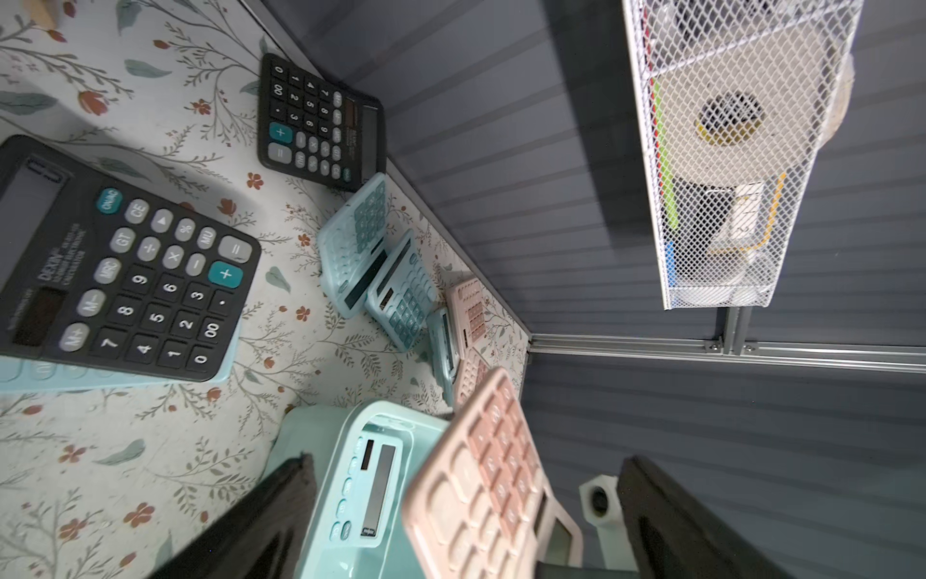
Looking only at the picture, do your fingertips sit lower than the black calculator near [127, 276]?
Yes.
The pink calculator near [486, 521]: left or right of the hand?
The pink calculator near [486, 521] is positioned to the gripper's right.
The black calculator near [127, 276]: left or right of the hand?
The black calculator near [127, 276] is positioned to the gripper's left.
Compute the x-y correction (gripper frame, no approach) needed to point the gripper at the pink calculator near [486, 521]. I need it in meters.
Aligning the claw with the pink calculator near [486, 521] in the gripper's own frame takes 0.012 m right and 0.082 m down.
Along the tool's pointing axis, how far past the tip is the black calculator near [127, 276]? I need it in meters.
Only counting the approach direction, the black calculator near [127, 276] is forward of the fingertip plane by 0.142 m.
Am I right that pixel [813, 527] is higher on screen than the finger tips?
No.
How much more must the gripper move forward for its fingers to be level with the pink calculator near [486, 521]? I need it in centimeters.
For the fingertips to be even with the pink calculator near [486, 521], the arm must advance 3.3 cm.
